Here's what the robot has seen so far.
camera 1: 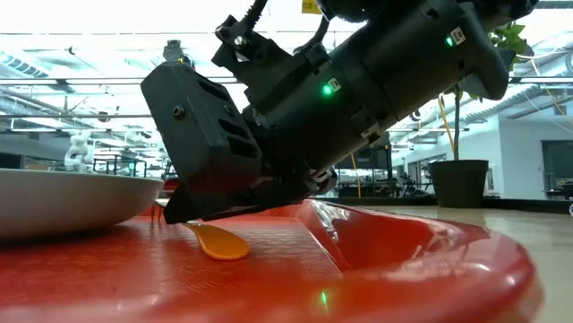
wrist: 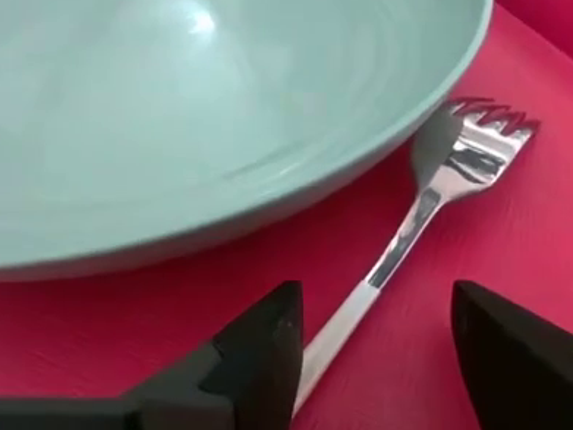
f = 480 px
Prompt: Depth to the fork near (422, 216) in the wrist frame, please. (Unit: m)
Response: 0.12 m

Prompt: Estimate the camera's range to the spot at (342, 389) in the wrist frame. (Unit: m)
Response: 0.10 m

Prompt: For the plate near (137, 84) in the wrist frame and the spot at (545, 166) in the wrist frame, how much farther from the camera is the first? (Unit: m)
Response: 0.04 m

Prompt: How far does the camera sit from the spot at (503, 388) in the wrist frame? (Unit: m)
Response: 0.08 m

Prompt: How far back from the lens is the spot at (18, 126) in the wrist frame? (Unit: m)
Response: 0.16 m

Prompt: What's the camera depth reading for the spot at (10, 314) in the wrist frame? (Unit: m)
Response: 0.12 m

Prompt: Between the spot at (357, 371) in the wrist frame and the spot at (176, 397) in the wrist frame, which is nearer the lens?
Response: The spot at (176, 397) in the wrist frame

